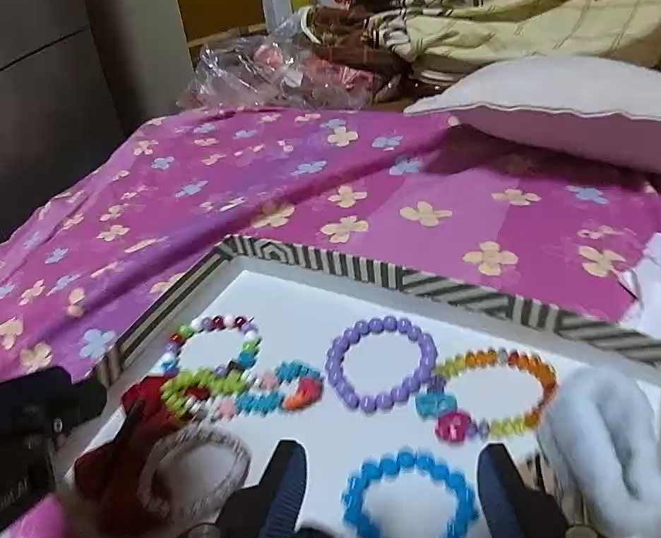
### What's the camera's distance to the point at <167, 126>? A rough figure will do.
75cm

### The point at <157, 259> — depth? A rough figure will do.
38cm

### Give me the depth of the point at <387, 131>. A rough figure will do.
56cm

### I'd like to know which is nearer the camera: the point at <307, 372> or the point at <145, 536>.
the point at <145, 536>

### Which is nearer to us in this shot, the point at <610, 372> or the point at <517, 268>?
the point at <610, 372>

